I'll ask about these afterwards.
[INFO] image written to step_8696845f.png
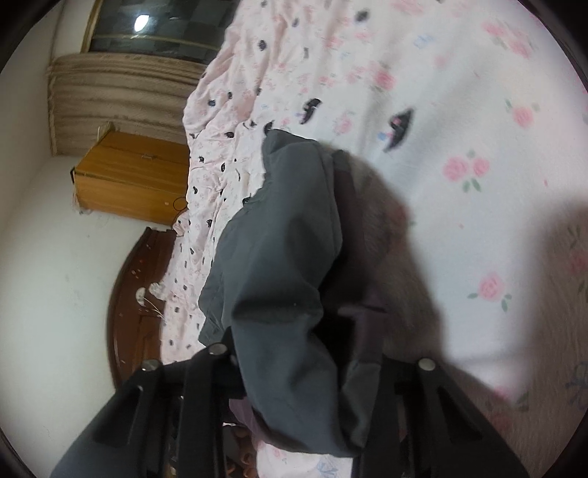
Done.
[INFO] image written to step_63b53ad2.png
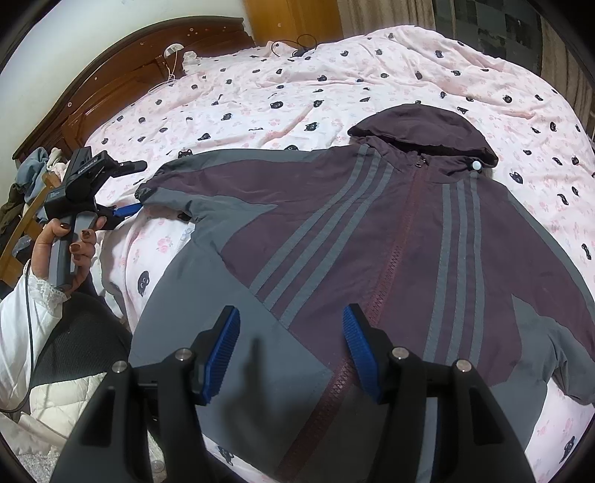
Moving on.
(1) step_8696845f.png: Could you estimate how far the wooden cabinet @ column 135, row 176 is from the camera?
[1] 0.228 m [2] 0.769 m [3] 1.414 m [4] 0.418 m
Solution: [3] 1.414 m
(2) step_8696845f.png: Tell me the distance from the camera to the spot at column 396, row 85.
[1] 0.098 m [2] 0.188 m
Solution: [1] 0.098 m
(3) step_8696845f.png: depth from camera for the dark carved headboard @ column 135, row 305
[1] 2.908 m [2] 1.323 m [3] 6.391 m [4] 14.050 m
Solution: [2] 1.323 m
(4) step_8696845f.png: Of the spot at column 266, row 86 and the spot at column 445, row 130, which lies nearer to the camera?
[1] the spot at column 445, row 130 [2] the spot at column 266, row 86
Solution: [1] the spot at column 445, row 130
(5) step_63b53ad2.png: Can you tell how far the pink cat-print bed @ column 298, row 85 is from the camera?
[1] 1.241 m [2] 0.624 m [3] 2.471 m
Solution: [2] 0.624 m
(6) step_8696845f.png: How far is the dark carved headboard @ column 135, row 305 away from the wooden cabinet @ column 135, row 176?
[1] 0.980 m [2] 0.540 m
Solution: [1] 0.980 m
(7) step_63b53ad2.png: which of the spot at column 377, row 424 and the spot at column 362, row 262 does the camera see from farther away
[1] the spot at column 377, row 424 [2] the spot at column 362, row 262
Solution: [2] the spot at column 362, row 262
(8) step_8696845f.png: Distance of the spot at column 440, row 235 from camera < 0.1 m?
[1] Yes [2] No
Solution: [1] Yes
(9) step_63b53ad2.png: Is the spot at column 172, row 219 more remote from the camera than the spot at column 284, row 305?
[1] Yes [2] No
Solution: [1] Yes
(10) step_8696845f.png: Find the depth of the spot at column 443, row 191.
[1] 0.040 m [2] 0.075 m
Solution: [2] 0.075 m
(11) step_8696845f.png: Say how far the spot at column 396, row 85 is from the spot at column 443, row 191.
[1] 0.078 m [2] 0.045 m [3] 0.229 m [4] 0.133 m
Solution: [1] 0.078 m
